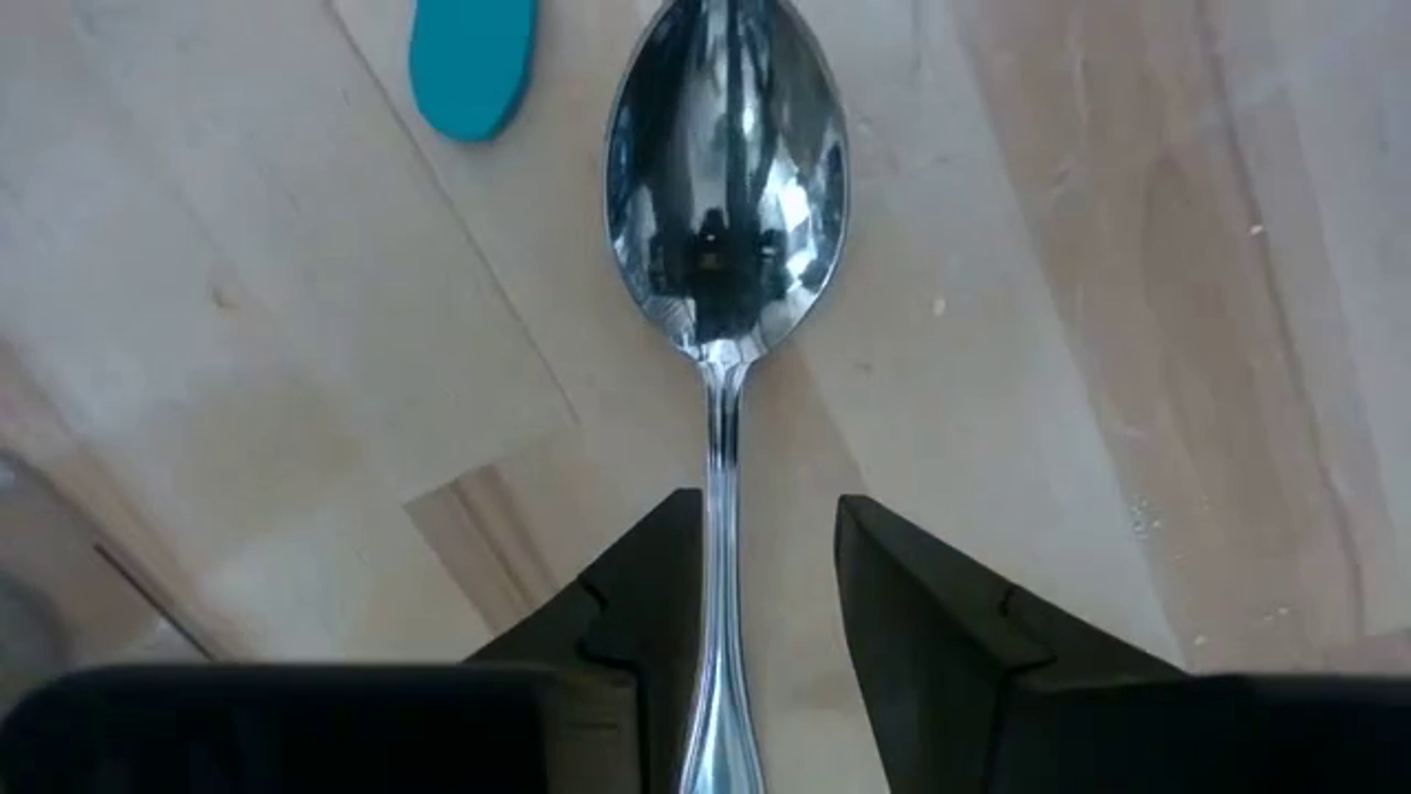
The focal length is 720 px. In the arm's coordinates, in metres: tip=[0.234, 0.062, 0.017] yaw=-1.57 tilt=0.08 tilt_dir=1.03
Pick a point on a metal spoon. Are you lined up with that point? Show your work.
Metal spoon: pixel (724, 164)
Going straight down, the gripper lands at: (771, 446)
Offset right in the image ≈ -0.009 m
Offset up in the image ≈ 0.052 m
Image right, in the arm's axes = (cos(yaw), sin(yaw)) = (cos(-1.57), sin(-1.57)) = (0.001, -1.000)
Image up, in the arm's axes = (-sin(yaw), cos(yaw)) = (1.000, 0.001)
Move = offset right · image right + offset up · image up = -0.009 · (0.001, -1.000) + 0.052 · (1.000, 0.001) = (0.052, 0.009) m
New position = tip + move = (0.234, 0.062) + (0.052, 0.009) = (0.286, 0.071) m
Distance to move = √(0.052² + 0.009²) = 0.053 m
Lined up (within 0.02 m)? 0.053 ≥ 0.02, so no
